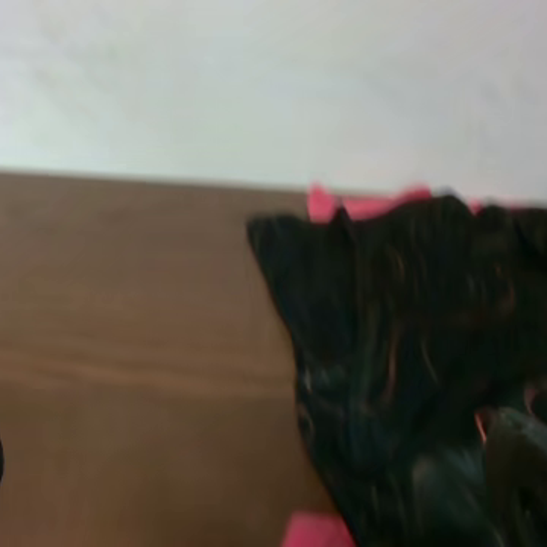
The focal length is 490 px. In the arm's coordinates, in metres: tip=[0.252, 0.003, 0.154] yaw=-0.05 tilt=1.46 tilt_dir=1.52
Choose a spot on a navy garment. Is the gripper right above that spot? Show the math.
Navy garment: at (544, 312)
Going straight down, the gripper lands: below the image
Offset right in the image ≈ 0.249 m
Offset up in the image ≈ 0.260 m
Image right, in the arm's axes = (cos(yaw), sin(yaw)) = (cos(-0.05), sin(-0.05)) = (0.999, -0.050)
Image up, in the arm's axes = (-sin(yaw), cos(yaw)) = (0.050, 0.999)
Move = offset right × image right + offset up × image up = 0.249 × (0.999, -0.050) + 0.260 × (0.050, 0.999) = (0.262, 0.247) m
Goal = tip + move = (0.252, 0.003) + (0.262, 0.247) = (0.514, 0.250) m
Distance to move = √(0.262² + 0.247²) = 0.360 m
Lined up (within 0.02 m)? 0.360 ≥ 0.02, so no
